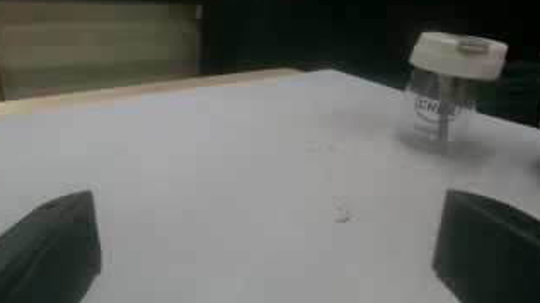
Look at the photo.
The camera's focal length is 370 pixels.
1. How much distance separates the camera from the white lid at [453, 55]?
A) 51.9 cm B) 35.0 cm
B)
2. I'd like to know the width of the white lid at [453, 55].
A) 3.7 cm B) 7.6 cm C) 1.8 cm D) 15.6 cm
A)
